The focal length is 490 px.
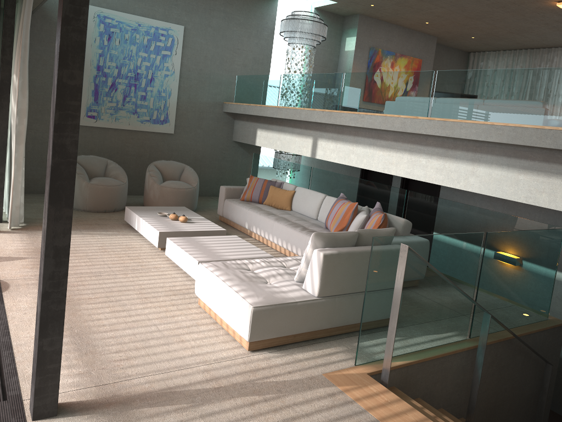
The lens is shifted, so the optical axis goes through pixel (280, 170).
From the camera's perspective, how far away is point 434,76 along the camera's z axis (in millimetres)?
13246

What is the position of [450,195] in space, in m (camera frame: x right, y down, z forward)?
(2.65, 0.39, 7.60)

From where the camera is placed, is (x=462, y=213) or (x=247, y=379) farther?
(x=462, y=213)

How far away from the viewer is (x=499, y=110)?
5.06 m

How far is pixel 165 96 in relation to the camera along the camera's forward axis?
922cm

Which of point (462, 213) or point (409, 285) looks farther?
point (462, 213)

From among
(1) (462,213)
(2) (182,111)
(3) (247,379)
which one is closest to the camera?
(3) (247,379)

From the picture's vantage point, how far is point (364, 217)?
18.5 feet

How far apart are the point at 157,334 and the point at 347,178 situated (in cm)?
477

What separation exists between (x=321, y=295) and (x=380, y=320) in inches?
19.4

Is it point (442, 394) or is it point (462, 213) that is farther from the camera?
point (462, 213)

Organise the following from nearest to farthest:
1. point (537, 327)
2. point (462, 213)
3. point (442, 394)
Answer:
point (442, 394)
point (537, 327)
point (462, 213)

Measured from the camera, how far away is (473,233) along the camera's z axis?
4151mm

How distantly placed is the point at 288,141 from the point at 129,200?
3032 mm

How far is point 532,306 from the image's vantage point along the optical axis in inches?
192

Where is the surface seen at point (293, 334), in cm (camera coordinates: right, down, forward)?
(10, 129, 381)

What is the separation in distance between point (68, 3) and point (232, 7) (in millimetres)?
7752

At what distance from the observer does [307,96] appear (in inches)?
310

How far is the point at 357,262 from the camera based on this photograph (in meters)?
4.01

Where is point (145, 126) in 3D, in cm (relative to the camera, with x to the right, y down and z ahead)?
(-255, -82, 909)

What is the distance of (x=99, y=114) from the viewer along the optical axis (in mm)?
8614

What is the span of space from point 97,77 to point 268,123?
3118 millimetres

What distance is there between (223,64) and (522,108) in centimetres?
628
